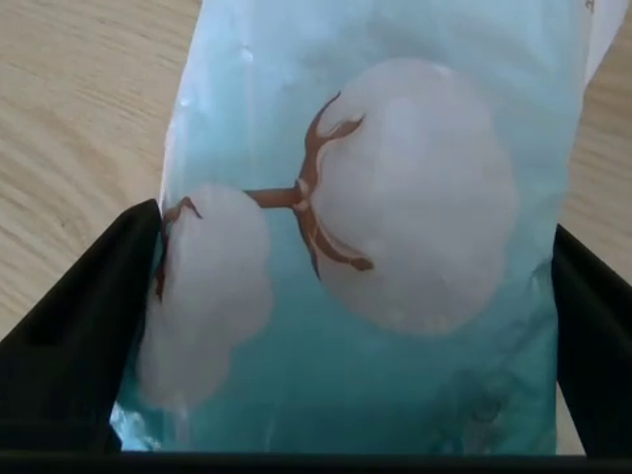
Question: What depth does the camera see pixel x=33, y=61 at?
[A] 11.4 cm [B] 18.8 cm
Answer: [B]

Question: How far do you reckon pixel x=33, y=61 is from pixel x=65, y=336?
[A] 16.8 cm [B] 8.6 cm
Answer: [A]

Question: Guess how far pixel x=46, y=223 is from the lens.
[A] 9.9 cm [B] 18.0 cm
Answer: [B]

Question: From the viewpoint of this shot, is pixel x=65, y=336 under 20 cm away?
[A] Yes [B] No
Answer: [A]

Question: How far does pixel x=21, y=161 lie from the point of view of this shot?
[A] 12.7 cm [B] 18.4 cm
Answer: [B]

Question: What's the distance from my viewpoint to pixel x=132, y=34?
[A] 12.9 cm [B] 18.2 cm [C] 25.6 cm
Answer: [B]

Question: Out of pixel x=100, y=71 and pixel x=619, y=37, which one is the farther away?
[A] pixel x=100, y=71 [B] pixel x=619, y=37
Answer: [A]

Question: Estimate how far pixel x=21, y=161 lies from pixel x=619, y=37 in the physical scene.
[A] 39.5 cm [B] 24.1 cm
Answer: [B]

